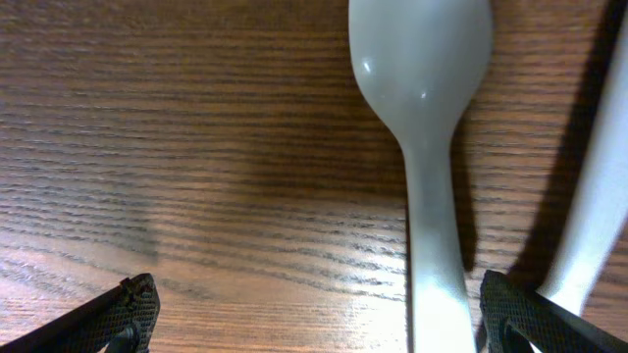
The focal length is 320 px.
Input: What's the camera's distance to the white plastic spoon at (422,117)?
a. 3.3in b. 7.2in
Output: a
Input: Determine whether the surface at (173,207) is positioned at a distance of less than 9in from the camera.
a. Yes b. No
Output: a
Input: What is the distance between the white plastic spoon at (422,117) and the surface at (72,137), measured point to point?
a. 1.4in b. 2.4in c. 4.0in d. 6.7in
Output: c
